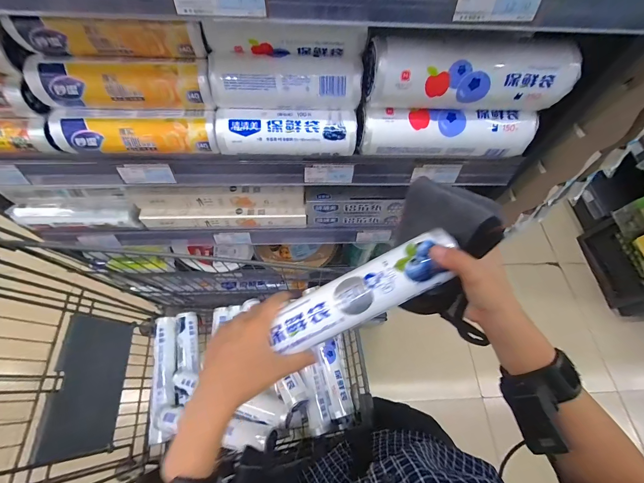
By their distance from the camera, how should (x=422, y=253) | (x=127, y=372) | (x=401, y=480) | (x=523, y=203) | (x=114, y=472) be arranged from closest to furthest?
(x=401, y=480) < (x=422, y=253) < (x=523, y=203) < (x=114, y=472) < (x=127, y=372)

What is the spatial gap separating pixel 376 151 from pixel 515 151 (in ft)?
0.65

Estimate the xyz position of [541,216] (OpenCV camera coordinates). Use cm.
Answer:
(40.9, -4.7, 53.9)

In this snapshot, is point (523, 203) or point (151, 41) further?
point (523, 203)

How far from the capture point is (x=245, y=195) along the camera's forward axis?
536 mm

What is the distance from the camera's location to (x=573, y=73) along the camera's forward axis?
0.33 meters

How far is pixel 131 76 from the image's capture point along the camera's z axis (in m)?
0.33

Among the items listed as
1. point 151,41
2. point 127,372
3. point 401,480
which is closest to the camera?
point 401,480

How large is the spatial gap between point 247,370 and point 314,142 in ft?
0.92

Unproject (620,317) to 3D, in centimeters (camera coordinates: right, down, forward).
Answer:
(160.4, 41.0, 154.8)

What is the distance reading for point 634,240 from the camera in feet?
4.30

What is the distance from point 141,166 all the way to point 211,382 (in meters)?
0.32

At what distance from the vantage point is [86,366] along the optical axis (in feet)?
2.07

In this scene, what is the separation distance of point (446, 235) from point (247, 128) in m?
0.27

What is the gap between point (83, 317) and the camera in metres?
0.64

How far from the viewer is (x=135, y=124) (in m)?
0.36

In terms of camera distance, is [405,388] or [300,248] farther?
[405,388]

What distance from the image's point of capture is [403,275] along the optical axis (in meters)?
0.29

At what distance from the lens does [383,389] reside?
1.62m

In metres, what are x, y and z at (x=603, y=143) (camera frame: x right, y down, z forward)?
(0.363, -0.126, 0.371)

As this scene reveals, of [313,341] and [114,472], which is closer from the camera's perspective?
[313,341]

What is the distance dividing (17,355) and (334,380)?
1.998 ft

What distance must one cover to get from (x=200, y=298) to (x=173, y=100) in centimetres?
66.3
